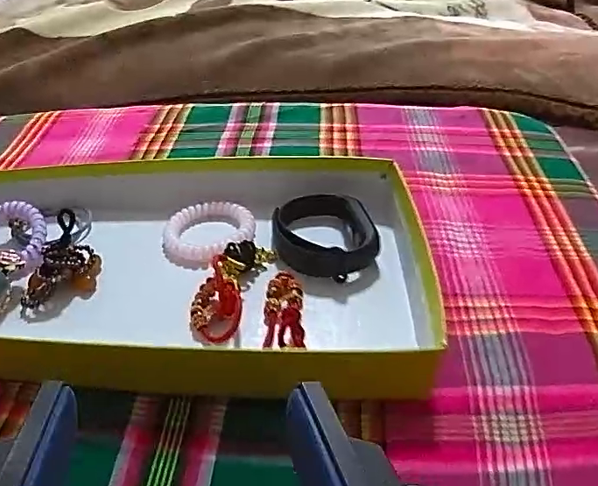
Input: Checking: how far is the point at (448, 180) from the point at (532, 483)? Answer in m. Digits only.
Output: 0.224
Input: What depth would a depth sensor at the camera report for the point at (453, 218)? Answer in m. Digits only.
Output: 0.330
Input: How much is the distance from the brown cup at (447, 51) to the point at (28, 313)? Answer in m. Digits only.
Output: Not found
